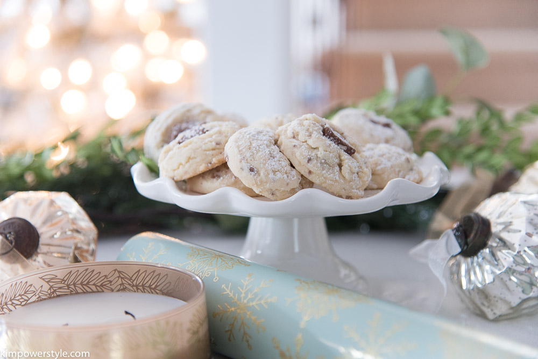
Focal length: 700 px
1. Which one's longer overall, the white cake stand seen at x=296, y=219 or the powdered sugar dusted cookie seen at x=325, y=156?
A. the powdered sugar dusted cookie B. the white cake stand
B
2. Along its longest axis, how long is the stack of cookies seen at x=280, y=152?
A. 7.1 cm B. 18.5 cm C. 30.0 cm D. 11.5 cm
B
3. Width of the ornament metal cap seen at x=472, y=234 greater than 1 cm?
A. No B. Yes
B
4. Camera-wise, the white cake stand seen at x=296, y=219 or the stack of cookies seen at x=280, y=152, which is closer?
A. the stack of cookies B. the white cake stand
A
